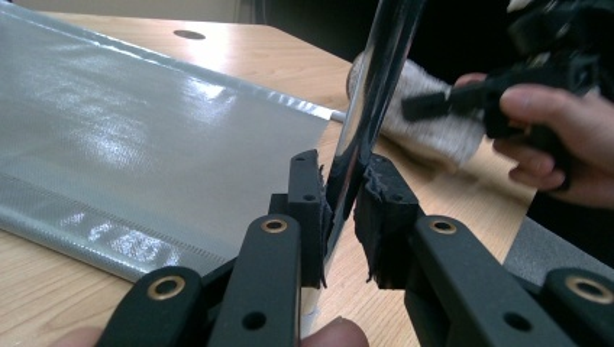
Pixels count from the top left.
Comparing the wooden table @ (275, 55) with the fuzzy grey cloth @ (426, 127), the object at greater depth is the wooden table.
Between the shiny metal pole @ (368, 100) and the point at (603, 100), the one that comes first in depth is the shiny metal pole @ (368, 100).
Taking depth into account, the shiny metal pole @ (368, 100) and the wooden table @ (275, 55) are 18.7 inches apart.
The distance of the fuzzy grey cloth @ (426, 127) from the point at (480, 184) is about 3.8 inches.
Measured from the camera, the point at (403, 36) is 2.9 inches away.
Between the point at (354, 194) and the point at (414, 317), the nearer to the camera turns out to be the point at (414, 317).
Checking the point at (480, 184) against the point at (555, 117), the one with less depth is the point at (555, 117).
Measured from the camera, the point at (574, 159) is 9.8 inches away.
